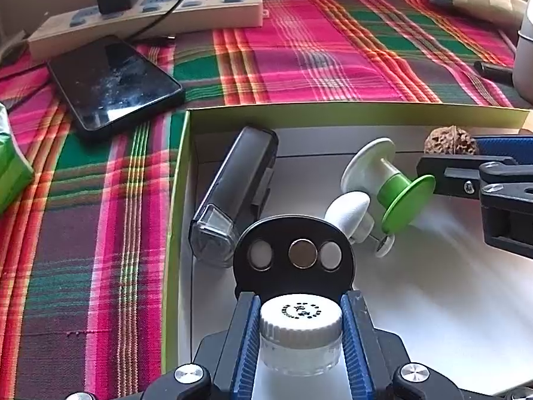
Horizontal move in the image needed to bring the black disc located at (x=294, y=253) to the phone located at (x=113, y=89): left.
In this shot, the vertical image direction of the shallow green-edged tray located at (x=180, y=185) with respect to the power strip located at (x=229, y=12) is down.
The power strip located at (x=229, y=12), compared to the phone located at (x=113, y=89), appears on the right side in the image.
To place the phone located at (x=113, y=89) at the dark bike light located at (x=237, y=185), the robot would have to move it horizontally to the right in the image.
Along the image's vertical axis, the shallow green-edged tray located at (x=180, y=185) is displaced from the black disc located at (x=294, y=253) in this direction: up.
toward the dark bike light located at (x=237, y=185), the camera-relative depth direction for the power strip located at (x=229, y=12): closer
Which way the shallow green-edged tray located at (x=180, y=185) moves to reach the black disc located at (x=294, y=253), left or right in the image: right.
